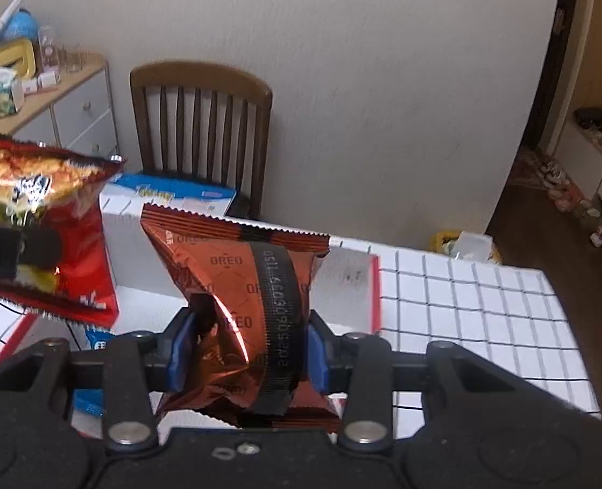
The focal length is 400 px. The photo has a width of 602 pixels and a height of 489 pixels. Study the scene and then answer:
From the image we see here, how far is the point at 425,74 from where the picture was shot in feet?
3.26

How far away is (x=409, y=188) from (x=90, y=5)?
1.12m

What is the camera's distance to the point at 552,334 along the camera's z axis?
1.452ft

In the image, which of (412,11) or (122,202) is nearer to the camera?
(122,202)

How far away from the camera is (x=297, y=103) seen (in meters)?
1.08

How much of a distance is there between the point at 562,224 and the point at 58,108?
2494mm

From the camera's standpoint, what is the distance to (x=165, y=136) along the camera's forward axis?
115.0cm

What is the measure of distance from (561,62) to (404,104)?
2203 mm

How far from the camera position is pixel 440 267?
516 millimetres

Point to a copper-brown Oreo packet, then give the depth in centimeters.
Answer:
(242, 288), 12.3 centimeters

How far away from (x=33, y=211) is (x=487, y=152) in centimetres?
123.1

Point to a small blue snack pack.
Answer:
(96, 342)

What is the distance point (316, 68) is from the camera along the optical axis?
1.01 meters

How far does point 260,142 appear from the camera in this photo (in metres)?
1.02

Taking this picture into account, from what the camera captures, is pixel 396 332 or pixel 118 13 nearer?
pixel 396 332

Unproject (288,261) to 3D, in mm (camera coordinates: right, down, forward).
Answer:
(-4, 6, 132)

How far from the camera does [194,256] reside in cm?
12.7

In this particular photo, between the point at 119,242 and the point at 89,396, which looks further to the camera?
the point at 119,242

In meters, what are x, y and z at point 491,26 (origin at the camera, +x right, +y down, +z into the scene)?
(0.537, -0.570, 0.876)
